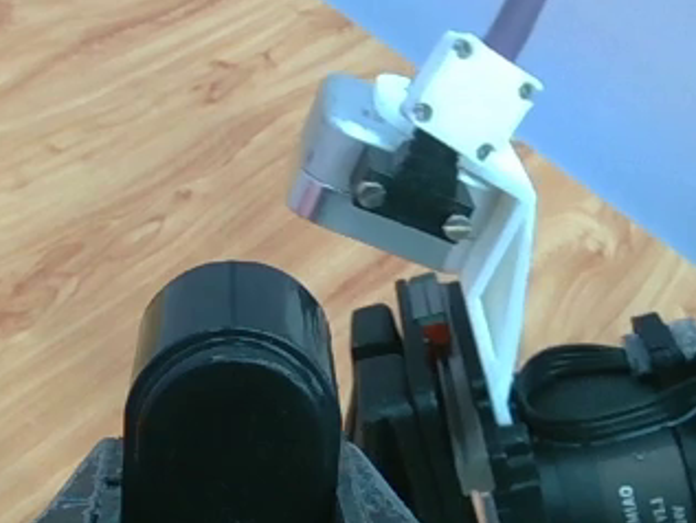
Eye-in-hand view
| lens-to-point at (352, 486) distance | 12 cm |
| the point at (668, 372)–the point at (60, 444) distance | 30 cm |
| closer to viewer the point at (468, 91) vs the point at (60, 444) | the point at (468, 91) |
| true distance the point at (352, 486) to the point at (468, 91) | 9 cm |
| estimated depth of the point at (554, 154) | 81 cm |
